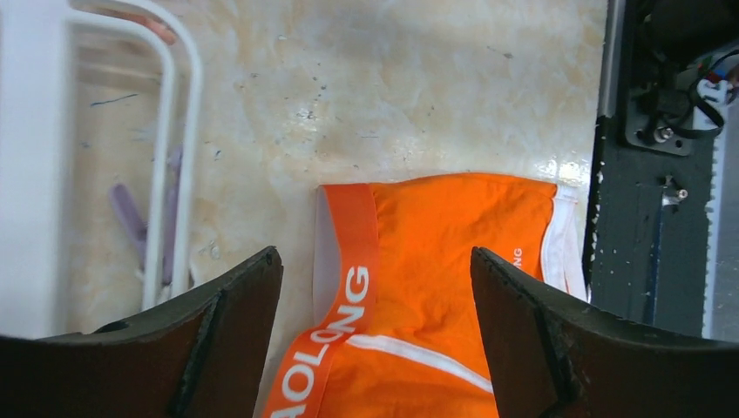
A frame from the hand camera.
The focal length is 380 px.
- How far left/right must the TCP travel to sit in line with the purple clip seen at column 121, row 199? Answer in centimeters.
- Left by 12.7 cm
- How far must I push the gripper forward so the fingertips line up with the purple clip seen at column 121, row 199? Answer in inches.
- 1.7 in
